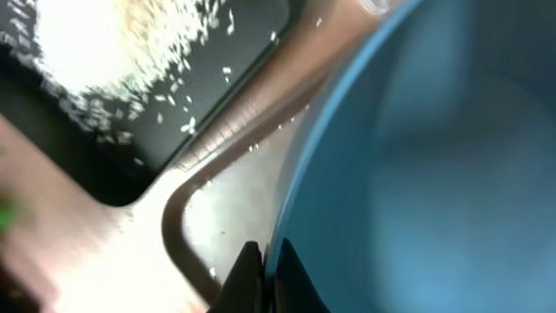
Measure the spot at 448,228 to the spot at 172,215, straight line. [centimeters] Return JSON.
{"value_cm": 18.4}

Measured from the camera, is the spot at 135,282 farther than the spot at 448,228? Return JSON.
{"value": true}

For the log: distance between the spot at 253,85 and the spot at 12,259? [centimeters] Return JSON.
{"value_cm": 24.8}

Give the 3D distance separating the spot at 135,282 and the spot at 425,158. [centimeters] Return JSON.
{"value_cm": 23.9}

